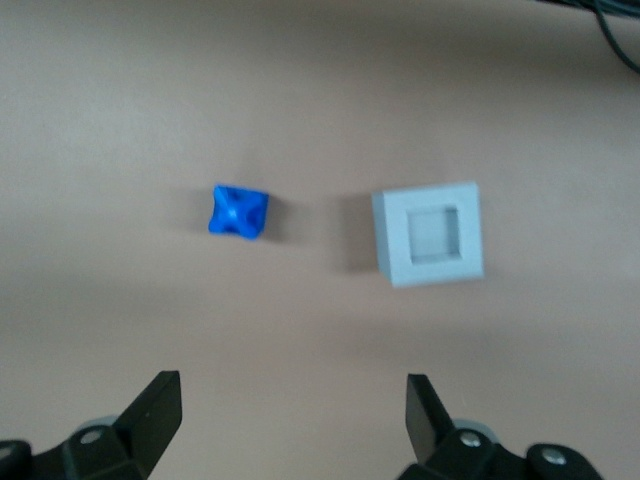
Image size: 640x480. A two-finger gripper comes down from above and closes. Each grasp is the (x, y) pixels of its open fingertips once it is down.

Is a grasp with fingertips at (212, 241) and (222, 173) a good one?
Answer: Yes

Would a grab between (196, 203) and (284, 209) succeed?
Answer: Yes

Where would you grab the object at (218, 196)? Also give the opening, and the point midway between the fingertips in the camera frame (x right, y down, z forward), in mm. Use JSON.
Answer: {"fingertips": [[206, 205], [273, 216]], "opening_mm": 66, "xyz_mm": [-82, -28, 372]}

